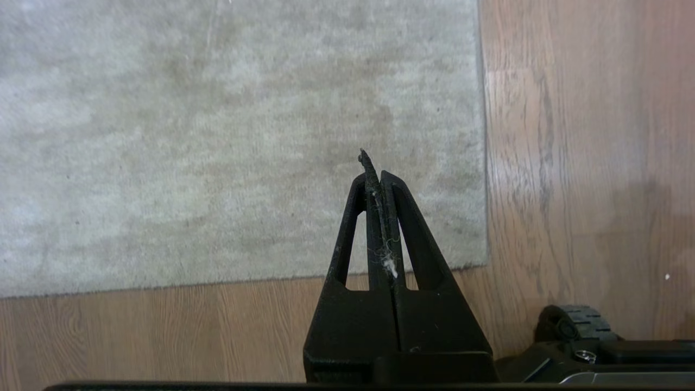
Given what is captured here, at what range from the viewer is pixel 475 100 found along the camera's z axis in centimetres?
59.7

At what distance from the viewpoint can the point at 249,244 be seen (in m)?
0.62

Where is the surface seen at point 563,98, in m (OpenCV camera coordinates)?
(0.373, -0.176, 0.604)

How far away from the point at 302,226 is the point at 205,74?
1.029 ft

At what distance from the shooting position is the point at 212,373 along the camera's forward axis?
25.04 inches

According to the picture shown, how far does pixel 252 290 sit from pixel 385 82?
1.418ft

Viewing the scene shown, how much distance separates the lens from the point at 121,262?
2.081ft

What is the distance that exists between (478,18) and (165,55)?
0.55 meters

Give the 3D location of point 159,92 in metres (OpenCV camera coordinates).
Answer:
(-0.330, -0.189, 0.617)

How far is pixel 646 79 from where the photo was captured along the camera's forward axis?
0.60 m

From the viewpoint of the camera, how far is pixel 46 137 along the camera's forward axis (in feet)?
2.06

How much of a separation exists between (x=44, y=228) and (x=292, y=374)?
0.53m

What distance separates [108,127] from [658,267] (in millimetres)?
998

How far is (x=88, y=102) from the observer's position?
622mm

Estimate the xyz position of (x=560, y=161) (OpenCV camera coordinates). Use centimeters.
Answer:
(36.9, -6.7, 60.7)

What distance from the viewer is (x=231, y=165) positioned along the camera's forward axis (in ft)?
2.02

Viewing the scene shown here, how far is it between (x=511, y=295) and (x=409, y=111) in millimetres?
367

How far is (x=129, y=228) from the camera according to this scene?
630 millimetres
